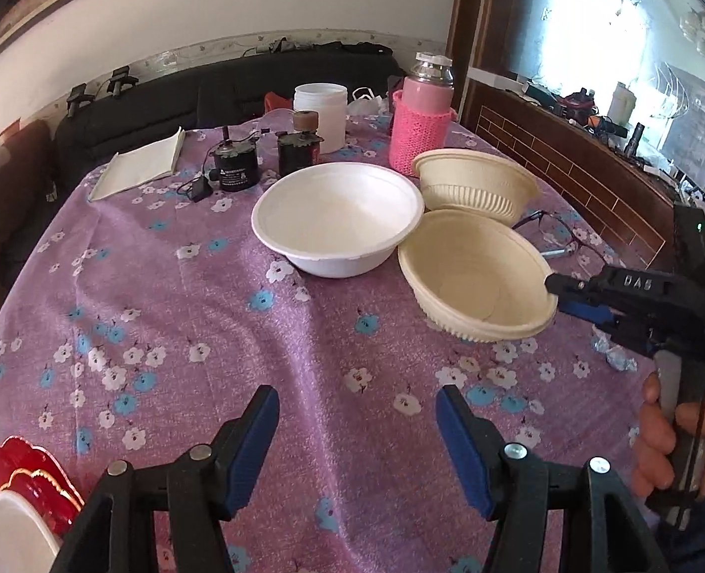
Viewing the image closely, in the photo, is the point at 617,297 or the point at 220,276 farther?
the point at 220,276

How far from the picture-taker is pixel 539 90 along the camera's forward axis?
0.855 meters

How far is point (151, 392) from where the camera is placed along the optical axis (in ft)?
0.609

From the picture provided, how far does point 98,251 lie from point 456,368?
42.1cm

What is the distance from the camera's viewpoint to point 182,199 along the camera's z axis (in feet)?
1.191

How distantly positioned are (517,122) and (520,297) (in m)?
1.094

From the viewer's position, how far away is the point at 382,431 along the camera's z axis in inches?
7.25

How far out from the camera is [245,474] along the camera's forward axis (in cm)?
7.1

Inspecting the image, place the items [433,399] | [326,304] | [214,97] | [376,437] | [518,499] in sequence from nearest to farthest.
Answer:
[518,499] → [376,437] → [433,399] → [326,304] → [214,97]

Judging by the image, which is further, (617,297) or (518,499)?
(617,297)

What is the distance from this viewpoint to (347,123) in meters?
0.556

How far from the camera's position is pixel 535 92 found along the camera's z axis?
2.857 feet

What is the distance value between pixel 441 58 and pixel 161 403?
47.0cm

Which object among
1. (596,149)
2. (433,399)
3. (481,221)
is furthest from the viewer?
(596,149)

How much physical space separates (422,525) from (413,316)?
0.536ft

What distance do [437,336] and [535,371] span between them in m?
0.095

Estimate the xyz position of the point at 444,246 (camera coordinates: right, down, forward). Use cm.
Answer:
(8.8, -3.9, 28.5)

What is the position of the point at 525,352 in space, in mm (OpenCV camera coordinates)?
(153, 56, 234)

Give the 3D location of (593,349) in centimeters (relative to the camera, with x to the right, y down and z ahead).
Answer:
(24.7, 6.0, 23.8)

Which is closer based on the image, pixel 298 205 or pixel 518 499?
pixel 518 499

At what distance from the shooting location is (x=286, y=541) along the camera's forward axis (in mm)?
129

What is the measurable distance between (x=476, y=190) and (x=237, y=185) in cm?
29.2

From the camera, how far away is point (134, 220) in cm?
32.9
